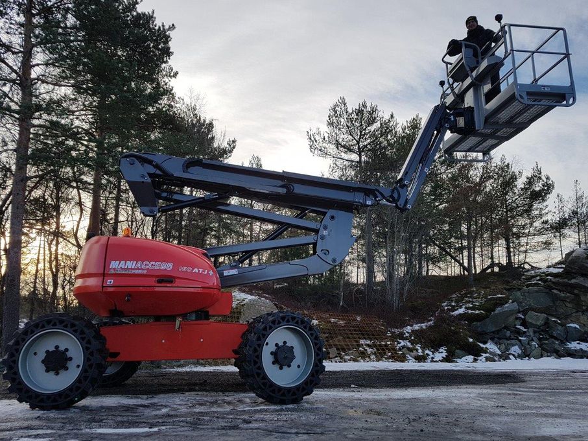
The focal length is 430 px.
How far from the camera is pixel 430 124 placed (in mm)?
6801

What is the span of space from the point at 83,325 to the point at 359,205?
12.4 feet

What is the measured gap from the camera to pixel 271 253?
27.0m

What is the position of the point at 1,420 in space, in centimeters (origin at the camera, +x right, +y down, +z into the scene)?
(-269, 184, 396)

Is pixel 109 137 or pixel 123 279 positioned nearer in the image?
pixel 123 279

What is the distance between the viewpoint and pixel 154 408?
14.6ft

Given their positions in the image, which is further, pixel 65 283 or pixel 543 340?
pixel 65 283

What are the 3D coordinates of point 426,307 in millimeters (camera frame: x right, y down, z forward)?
(5942, 3887, 19202)

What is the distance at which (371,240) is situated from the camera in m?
23.4

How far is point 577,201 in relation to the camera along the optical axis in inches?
1281

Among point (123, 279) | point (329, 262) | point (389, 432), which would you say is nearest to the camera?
point (389, 432)

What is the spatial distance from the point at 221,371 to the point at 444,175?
879 inches

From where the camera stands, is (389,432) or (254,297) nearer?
(389,432)

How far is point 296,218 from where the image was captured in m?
6.06

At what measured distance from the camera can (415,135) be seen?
24977 mm

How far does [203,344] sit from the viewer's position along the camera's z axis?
5017 mm

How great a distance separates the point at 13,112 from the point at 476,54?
11727 millimetres

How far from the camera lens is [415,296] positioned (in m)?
22.6

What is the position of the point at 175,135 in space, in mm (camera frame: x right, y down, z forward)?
(-4333, -3091, 15681)

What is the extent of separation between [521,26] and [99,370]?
288 inches

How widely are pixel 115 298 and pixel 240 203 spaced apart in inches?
717

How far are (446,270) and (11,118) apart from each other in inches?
1138

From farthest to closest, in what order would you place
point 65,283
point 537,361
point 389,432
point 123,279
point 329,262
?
point 65,283, point 537,361, point 329,262, point 123,279, point 389,432
